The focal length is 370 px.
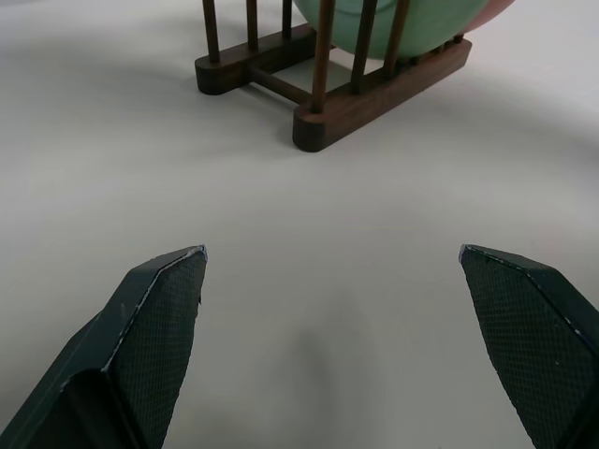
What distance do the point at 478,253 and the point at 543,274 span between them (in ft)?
0.068

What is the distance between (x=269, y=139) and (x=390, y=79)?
98 mm

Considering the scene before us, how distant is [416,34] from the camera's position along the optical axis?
242 millimetres

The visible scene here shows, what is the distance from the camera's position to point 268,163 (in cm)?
21.1

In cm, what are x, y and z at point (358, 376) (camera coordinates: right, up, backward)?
(2.0, -5.2, -12.7)

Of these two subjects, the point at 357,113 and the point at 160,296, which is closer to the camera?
the point at 160,296

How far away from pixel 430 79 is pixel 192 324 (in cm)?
27.3

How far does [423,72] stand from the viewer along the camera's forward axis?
27.4cm

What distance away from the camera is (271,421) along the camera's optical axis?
0.112m

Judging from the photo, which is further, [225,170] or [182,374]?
[225,170]

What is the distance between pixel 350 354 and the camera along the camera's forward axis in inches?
5.19

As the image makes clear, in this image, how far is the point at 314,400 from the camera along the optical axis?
0.393ft

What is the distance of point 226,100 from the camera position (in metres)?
0.258

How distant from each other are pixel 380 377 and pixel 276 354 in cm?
3.6

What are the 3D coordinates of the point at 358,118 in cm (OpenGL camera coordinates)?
(3.8, 6.9, -23.8)

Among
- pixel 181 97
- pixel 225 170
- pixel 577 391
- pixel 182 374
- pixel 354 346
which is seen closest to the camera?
pixel 577 391

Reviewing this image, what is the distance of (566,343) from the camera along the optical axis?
63mm

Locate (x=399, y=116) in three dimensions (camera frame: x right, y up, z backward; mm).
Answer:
(70, 76, -258)

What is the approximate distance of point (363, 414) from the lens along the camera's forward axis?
117 millimetres

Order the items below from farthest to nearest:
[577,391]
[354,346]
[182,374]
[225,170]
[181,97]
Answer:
[181,97] → [225,170] → [354,346] → [182,374] → [577,391]

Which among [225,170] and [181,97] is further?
[181,97]

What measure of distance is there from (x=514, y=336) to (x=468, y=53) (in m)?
0.310
